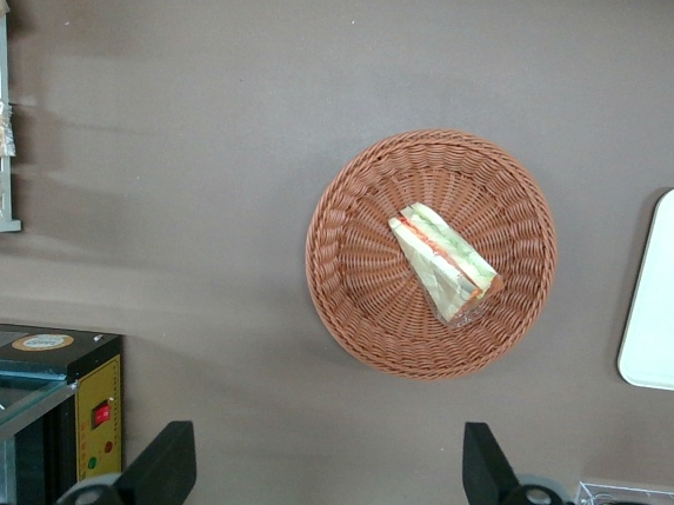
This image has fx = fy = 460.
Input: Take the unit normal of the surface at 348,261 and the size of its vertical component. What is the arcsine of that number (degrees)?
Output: 81
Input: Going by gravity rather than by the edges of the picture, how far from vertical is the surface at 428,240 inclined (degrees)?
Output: 40
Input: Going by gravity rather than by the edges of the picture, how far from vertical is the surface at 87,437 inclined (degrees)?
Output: 0
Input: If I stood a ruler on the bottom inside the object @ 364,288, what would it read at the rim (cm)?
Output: 4.5
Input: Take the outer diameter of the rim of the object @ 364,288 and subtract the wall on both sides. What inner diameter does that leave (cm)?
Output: 27.4
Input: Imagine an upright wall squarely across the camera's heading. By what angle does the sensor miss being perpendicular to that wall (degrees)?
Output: 7
